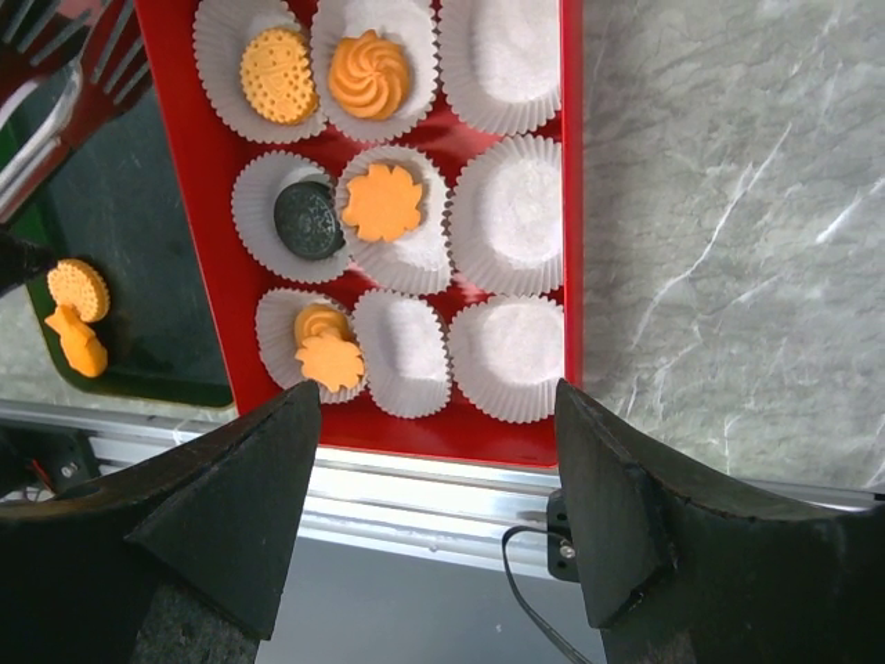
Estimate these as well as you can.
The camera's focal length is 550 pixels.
### Centring the dark tray at [108, 210] horizontally in the frame: does it need to travel right or left?
Right

### Hey, the gripper's getting a bit close to the orange cookie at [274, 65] — which way should it scoot sideways to line up?
Left

### If the goal is to move the gripper away from the red tray at [210, 152], is the correct sideways direction left or right?
Right

### Direction in the image for moving the orange cookie to the dark tray at [108, 210]? Answer up or down.
Down

